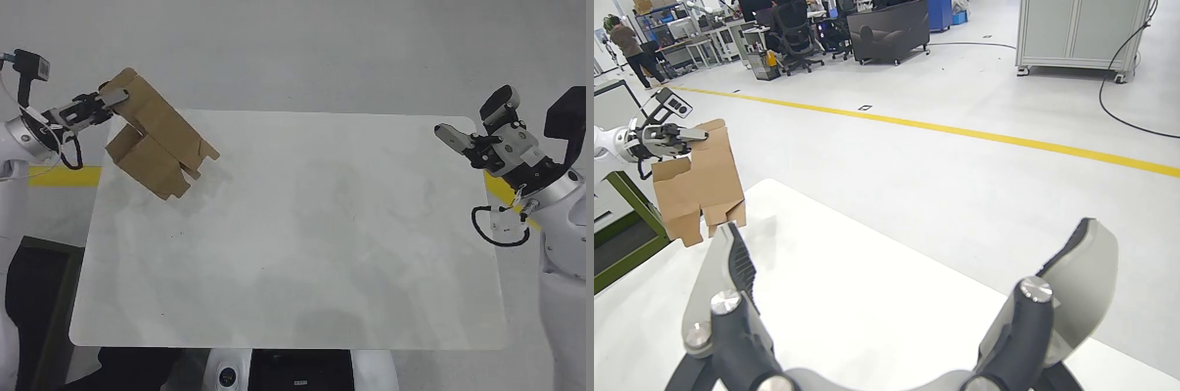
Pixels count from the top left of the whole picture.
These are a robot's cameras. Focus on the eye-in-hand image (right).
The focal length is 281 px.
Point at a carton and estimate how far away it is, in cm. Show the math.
Pixel: (700, 184)
Opposite edges: (656, 195), (738, 173)
Size in pixels = sqrt((738 - 656)**2 + (195 - 173)**2) = 85 px
True size ~ 14.5 cm
Distance = focal length * true size / size in pixels = 281 * 14.5 / 85 = 47.9 cm
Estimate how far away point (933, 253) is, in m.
1.319
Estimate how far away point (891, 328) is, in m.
0.451
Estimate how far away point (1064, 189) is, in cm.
153.4
